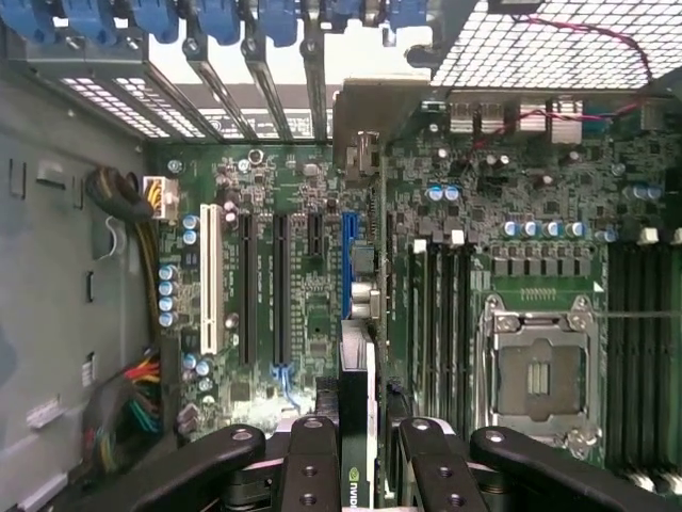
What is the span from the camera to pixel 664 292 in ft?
0.833

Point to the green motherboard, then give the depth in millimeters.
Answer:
(298, 309), 254 millimeters

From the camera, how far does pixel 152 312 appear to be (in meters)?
0.250

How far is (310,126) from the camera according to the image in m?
0.223

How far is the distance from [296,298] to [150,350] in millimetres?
86

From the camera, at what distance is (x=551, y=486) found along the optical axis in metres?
0.086

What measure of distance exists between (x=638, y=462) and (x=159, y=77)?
333 millimetres

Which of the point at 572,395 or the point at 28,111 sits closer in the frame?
the point at 28,111

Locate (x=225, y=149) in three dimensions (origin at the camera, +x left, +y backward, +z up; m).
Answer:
(0.069, -0.252, 0.067)

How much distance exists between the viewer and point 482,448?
96 millimetres

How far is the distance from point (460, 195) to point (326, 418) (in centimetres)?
18.0

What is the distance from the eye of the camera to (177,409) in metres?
0.246

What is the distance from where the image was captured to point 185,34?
14.1 cm

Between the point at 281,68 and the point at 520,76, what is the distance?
120 millimetres

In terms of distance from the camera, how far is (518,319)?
254 millimetres

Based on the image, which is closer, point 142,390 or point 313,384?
point 142,390

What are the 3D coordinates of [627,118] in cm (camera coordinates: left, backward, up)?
(-16.7, -24.1, 8.2)

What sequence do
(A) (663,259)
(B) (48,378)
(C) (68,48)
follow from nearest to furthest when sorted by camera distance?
1. (C) (68,48)
2. (B) (48,378)
3. (A) (663,259)
